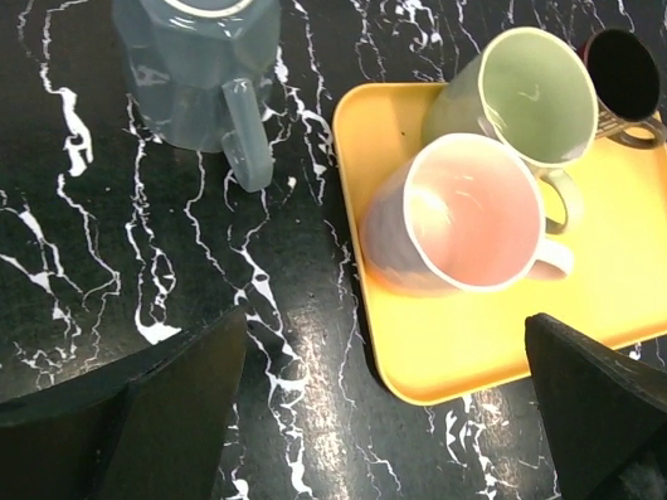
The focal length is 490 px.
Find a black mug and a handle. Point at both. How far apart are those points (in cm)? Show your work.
Black mug: pixel (623, 71), depth ≈ 34.7 cm
Handle: pixel (246, 146), depth ≈ 25.1 cm
Offset in the image plane ≈ 25.2 cm
Depth offset = 34.7 - 25.1 = 9.6 cm
Distance = √(offset in the image plane² + depth offset²) = √(25.2² + 9.6²) = 27.0 cm
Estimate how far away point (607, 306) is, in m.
0.400
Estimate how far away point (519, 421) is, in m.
0.358
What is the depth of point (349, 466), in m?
0.308
